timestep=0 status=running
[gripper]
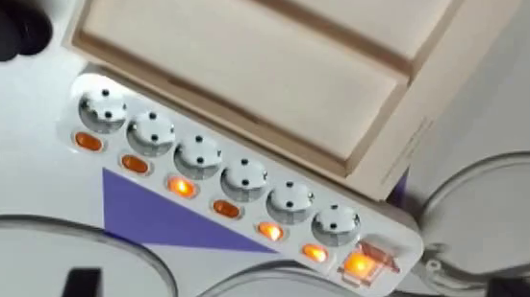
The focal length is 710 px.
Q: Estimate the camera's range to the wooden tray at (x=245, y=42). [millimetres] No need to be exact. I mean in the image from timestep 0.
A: About 564 millimeters
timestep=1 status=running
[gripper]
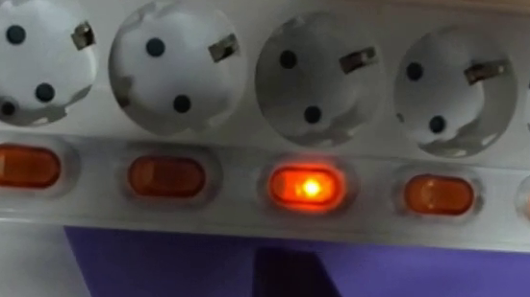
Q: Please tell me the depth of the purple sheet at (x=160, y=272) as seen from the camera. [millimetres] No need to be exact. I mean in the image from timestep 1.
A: About 241 millimeters
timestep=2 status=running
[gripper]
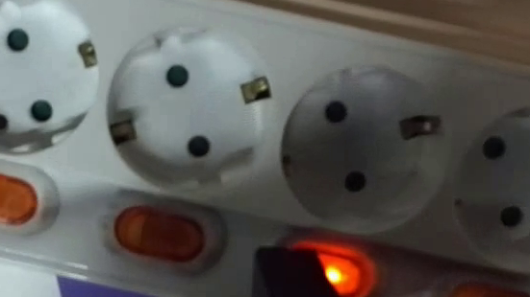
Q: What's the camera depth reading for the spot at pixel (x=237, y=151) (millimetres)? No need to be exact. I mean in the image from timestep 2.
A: About 184 millimeters
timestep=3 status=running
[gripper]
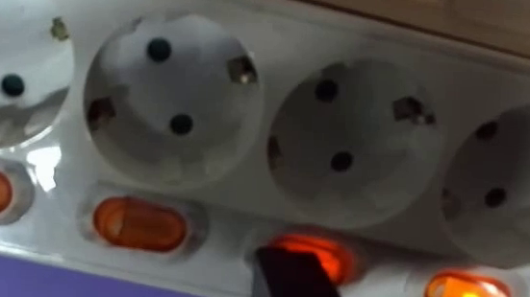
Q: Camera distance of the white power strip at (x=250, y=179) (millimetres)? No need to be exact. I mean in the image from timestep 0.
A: About 585 millimeters
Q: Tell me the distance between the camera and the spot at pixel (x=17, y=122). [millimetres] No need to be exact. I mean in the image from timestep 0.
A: About 593 millimeters
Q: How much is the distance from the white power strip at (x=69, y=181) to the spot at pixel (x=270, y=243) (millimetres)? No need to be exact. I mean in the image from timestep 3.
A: About 50 millimeters
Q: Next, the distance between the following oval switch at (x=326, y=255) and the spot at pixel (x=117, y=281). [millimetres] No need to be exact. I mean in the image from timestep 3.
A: About 71 millimeters
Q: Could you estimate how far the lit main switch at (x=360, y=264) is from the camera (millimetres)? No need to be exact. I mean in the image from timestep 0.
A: About 601 millimeters
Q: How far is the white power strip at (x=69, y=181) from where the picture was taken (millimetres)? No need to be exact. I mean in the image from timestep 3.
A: About 160 millimeters
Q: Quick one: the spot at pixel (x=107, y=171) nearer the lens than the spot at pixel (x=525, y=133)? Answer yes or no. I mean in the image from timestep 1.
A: Yes
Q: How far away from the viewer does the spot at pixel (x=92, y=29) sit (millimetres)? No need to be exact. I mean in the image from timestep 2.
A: About 165 millimeters
